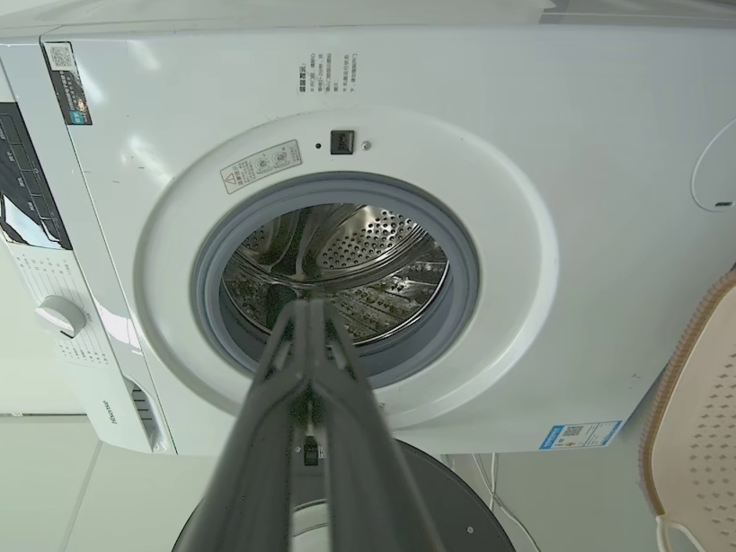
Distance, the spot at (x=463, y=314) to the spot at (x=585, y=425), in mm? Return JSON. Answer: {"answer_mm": 304}
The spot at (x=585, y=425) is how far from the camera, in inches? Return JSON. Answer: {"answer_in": 27.2}
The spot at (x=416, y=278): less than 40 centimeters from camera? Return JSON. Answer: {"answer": false}
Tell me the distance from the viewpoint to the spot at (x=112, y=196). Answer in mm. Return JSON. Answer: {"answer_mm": 377}
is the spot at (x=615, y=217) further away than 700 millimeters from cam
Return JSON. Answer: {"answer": false}
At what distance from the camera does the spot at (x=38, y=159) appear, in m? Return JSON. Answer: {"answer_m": 0.350}
